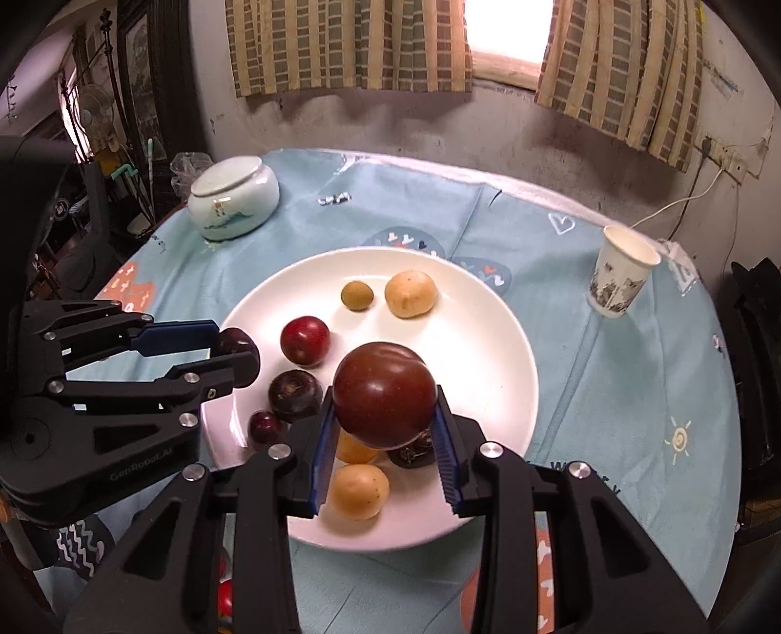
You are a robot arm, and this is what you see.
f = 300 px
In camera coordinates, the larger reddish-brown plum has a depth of 9.6cm.
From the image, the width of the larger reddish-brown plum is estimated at 3.6cm.
